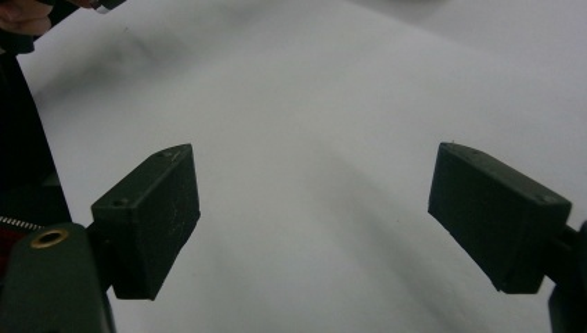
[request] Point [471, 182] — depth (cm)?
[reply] ~8.2 centimeters
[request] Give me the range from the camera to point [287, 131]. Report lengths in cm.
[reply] ~20.2 centimeters
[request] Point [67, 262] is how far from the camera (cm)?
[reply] ~5.8 centimeters
